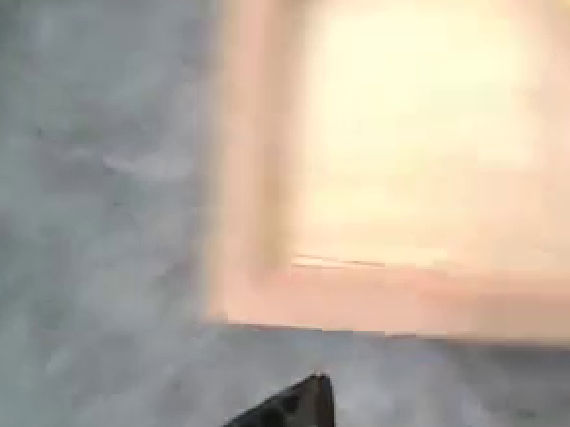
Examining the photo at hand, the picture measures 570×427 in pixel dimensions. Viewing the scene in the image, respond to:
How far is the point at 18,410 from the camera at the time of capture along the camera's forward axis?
0.192 metres

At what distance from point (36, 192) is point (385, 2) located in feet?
0.244

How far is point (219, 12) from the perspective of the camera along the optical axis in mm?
157

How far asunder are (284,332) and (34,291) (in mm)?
50

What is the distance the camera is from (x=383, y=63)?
15.6 cm

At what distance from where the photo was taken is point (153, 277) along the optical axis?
178mm

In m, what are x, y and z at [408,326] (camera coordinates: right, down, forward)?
(0.023, 0.021, 0.164)

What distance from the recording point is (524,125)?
15.7 cm

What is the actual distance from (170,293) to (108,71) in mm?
45

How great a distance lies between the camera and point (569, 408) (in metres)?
0.180

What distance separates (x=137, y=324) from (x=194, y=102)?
0.158ft

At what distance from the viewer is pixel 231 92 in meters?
0.153

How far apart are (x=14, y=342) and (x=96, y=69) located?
0.060 meters

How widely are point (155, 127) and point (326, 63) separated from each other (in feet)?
0.112

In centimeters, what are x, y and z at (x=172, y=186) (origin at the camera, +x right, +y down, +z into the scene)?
(-2.1, -0.5, 17.0)

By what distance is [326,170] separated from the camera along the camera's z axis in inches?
6.44

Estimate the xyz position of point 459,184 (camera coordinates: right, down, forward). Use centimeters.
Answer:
(3.2, -0.6, 16.2)

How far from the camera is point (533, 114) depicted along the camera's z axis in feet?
0.512
